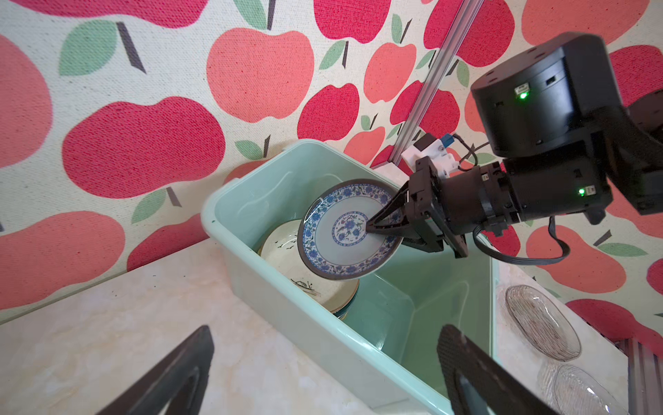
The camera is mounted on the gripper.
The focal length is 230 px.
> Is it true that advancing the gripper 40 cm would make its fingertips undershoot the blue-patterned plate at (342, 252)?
No.
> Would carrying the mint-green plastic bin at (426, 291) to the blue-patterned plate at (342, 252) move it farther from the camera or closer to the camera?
Closer.
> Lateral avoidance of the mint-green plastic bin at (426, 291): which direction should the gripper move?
Left.
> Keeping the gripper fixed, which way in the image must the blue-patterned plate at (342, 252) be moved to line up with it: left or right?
Left.
